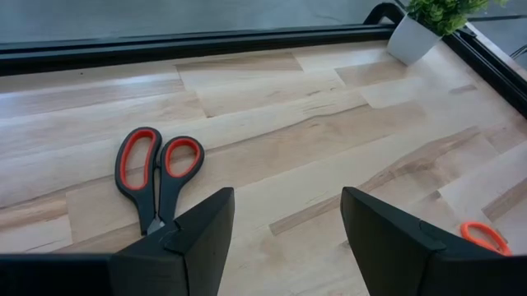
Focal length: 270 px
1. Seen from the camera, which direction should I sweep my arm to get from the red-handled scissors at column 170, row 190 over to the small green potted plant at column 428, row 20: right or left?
Right
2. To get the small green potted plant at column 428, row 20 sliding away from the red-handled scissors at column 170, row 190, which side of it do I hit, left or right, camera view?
Left
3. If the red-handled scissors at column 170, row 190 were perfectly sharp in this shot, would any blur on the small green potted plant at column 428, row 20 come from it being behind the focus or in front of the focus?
Behind the focus
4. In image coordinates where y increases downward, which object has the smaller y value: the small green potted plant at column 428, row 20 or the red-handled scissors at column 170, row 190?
The small green potted plant
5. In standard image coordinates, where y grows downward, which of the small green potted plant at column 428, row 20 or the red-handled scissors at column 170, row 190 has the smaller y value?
The small green potted plant
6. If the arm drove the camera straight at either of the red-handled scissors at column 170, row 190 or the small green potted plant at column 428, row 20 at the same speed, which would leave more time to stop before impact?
The small green potted plant
